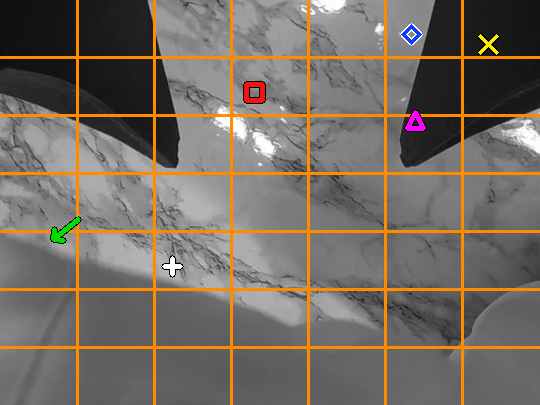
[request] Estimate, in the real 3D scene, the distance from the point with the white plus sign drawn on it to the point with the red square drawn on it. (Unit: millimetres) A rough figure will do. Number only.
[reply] 193
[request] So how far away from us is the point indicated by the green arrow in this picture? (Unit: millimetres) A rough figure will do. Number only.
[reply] 416
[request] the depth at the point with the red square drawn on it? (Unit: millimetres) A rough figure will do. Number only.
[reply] 356
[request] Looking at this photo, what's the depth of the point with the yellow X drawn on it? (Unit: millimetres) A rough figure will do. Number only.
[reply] 88
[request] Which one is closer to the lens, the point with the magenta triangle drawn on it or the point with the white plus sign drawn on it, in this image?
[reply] point with the magenta triangle drawn on it
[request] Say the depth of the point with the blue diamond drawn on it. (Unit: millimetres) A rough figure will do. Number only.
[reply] 327
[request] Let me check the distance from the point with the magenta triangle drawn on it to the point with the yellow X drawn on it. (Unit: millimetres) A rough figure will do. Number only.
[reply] 47
